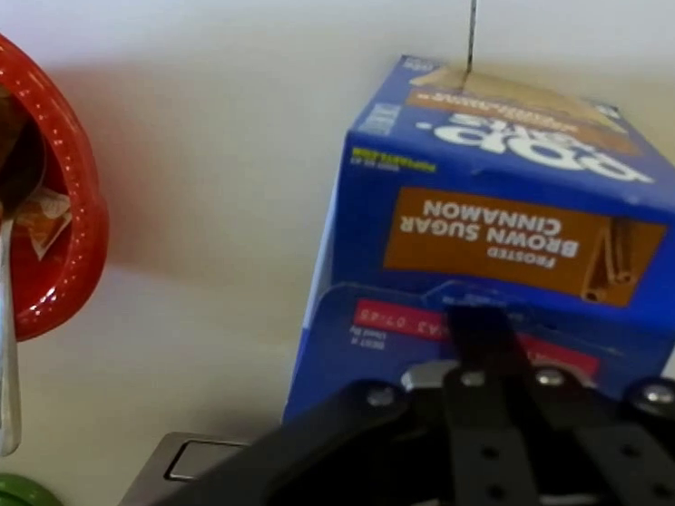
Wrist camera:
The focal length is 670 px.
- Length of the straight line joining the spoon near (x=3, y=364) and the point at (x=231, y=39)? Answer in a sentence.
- They're about 174 mm apart.
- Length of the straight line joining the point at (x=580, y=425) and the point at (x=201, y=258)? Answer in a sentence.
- They're about 248 mm apart.
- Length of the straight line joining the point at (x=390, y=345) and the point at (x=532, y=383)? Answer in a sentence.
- They're about 50 mm apart.
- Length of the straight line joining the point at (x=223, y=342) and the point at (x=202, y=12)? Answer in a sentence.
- They're about 160 mm apart.
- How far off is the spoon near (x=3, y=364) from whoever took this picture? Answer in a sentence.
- It's 299 mm away.
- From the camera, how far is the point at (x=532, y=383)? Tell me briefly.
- Looks like 124 mm.
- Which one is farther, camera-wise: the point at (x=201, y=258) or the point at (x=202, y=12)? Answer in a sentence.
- That's the point at (x=201, y=258).
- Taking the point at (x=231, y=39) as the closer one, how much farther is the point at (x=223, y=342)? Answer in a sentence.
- It's 61 mm deeper.
